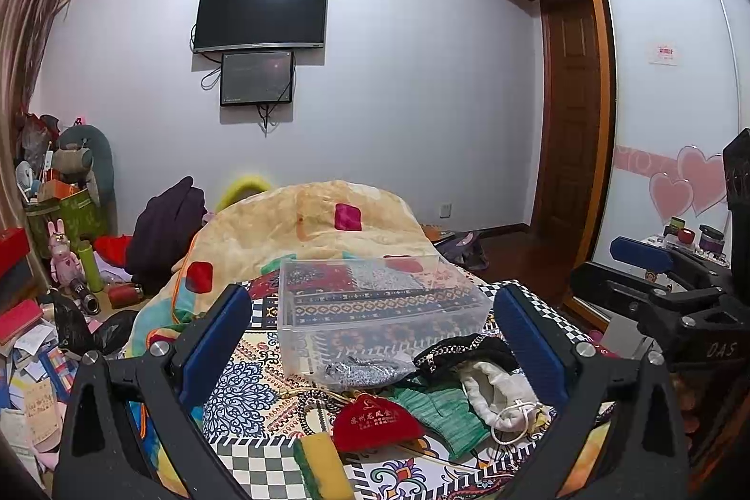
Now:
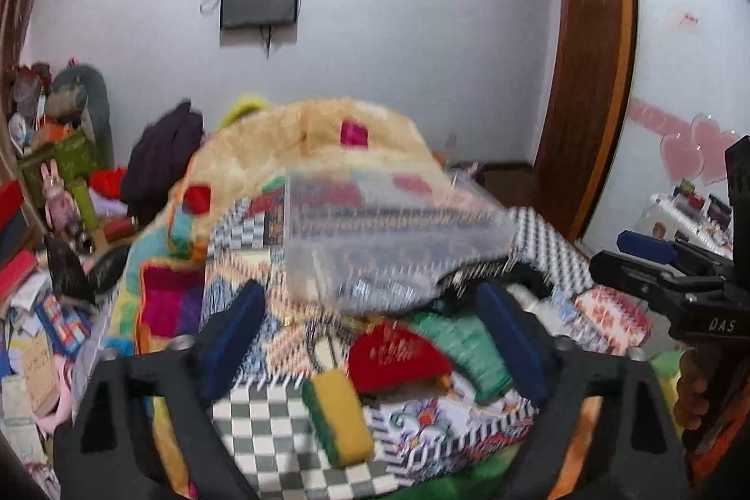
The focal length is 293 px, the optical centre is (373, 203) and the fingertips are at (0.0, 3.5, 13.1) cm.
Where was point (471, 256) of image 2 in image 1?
[452, 332]
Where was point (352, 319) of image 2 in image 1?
[338, 393]
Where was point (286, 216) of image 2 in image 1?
[281, 299]
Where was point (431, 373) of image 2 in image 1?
[408, 436]
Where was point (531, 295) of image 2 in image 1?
[498, 368]
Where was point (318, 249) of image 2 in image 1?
[309, 334]
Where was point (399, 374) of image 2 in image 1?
[378, 437]
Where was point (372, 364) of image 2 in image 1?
[353, 428]
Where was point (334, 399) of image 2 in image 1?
[320, 455]
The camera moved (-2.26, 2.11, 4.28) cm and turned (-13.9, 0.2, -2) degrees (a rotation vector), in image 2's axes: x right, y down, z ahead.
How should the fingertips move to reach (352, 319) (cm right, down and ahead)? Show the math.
Same point in image 1: (338, 393)
Lens distortion: too large to triangulate
Depth ~ 24.2 cm
Right of the camera ~ -1.9 cm
Down from the camera ~ 10.1 cm
From the fingertips = (right, down, depth) - fingertips = (-1.9, 10.1, 24.2) - (0.0, 3.5, 13.1) = (-1.9, 6.6, 11.1) cm
Between the fingers? no
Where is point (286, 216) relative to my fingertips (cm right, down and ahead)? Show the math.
Same point in image 1: (281, 299)
Lens distortion: too large to triangulate
Depth ~ 26.6 cm
Right of the camera ~ -8.1 cm
Down from the camera ~ 1.2 cm
From the fingertips = (right, down, depth) - fingertips = (-8.1, 1.2, 26.6) - (0.0, 3.5, 13.1) = (-8.1, -2.3, 13.5) cm
Between the fingers? no
